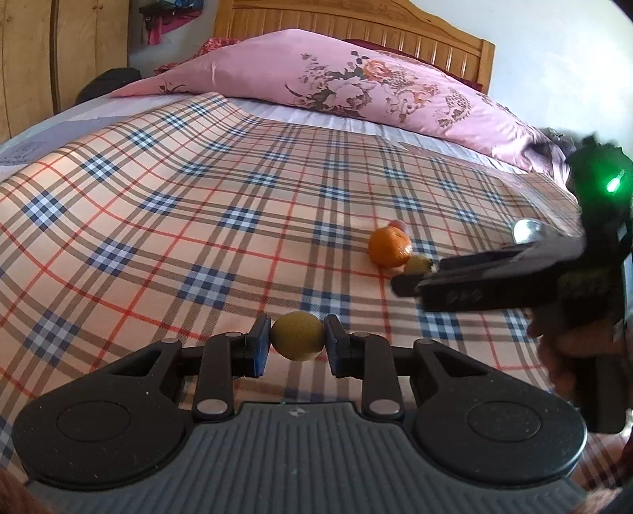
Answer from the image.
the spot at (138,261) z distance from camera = 237 mm.
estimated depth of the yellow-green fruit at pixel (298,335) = 133 mm.
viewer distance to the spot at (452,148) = 722 mm.
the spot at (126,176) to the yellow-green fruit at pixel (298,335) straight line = 306 mm.
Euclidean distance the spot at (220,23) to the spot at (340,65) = 1501 mm.
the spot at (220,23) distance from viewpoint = 1546 mm.
